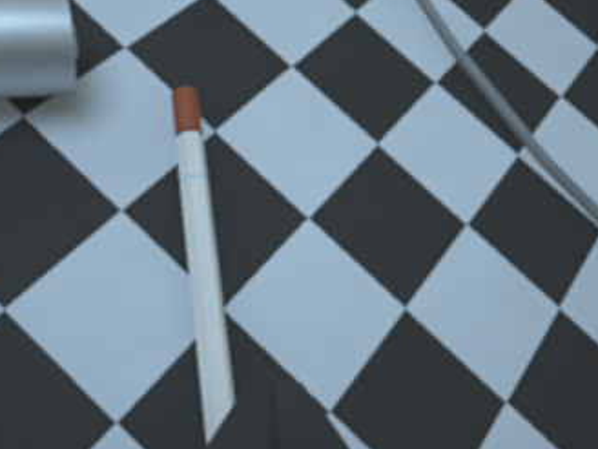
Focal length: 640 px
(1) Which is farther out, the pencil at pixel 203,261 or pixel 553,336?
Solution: pixel 553,336
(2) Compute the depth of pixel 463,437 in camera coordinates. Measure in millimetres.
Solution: 168 mm
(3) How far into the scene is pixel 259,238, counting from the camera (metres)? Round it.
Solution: 0.17 m
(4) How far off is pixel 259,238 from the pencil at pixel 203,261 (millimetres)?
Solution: 20 mm
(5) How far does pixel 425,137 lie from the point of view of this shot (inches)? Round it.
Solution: 8 in
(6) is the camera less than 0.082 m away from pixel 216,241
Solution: no
